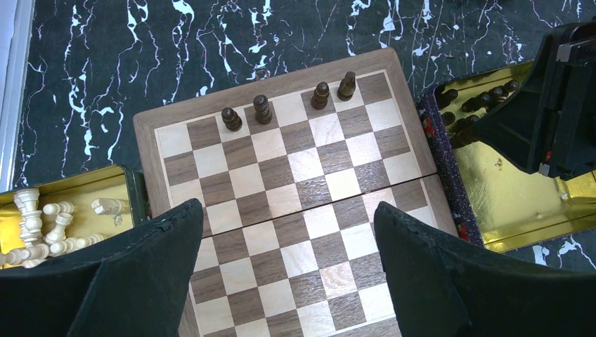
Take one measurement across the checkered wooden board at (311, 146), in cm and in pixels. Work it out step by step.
True size ≈ 24.7 cm
Edge pixels: (168, 186), (401, 122)
Apparent size = √((401 − 168)² + (186 − 122)²) = 242 px
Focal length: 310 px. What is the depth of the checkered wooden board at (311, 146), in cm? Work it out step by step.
Distance from the camera = focal length × true size / apparent size = 310 × 24.7 / 242 = 31.6 cm
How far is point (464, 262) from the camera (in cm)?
7.4
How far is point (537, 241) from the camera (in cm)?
27.5
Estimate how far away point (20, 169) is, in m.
0.332
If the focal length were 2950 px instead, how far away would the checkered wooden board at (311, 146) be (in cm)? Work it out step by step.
Distance from the camera = focal length × true size / apparent size = 2950 × 24.7 / 242 = 301.1 cm
